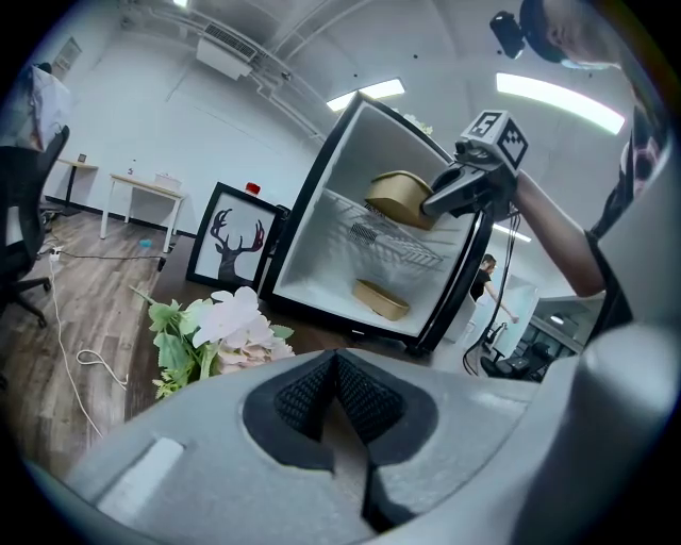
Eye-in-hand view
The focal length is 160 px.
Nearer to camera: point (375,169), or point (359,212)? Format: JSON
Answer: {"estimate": "point (359,212)"}
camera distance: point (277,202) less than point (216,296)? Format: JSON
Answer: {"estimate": false}
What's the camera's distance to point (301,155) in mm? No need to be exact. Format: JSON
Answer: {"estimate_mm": 2774}
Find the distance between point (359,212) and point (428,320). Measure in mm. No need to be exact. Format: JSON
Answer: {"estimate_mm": 331}
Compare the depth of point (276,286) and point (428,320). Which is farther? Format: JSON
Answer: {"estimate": "point (428,320)"}
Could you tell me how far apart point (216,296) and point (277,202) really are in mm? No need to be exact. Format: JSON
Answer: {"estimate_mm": 3207}
